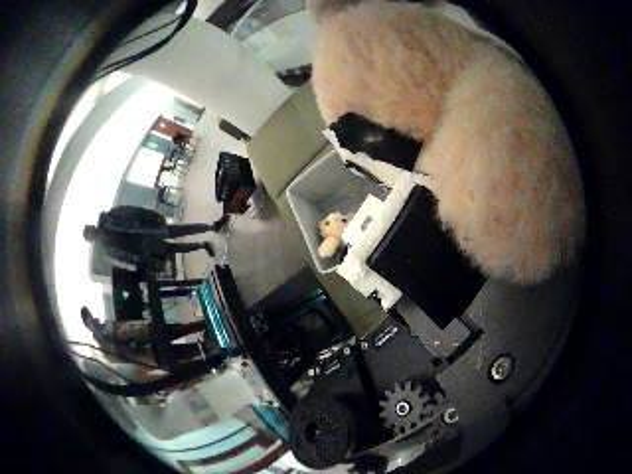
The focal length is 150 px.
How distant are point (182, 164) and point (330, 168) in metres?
7.039

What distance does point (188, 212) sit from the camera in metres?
3.028

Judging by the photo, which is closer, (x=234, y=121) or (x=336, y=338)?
(x=336, y=338)

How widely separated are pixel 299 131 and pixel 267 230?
3.030ft

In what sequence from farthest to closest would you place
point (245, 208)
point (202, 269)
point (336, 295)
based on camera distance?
point (202, 269), point (245, 208), point (336, 295)

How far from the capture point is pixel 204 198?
2538 mm

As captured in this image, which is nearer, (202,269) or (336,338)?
(336,338)

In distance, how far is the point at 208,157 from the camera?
296.7 centimetres

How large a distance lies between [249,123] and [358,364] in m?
1.678

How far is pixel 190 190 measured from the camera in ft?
10.717

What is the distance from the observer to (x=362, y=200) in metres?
0.434

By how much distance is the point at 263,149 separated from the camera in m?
0.772

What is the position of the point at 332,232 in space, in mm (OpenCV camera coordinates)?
(46, -2, 337)

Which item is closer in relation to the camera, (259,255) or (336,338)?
(336,338)

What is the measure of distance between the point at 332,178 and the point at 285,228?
88.9 cm

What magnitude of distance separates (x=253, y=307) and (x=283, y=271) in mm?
437

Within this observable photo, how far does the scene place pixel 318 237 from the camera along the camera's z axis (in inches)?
15.25

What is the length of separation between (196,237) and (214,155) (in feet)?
6.357

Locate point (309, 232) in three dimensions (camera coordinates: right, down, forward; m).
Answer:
(-0.008, -0.003, 0.359)

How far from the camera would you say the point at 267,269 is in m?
1.299

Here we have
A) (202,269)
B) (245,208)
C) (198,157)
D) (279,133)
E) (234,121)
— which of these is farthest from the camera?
(198,157)

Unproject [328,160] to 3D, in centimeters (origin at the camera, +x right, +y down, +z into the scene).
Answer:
(4.0, -17.8, 34.4)

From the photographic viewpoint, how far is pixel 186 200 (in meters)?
3.344
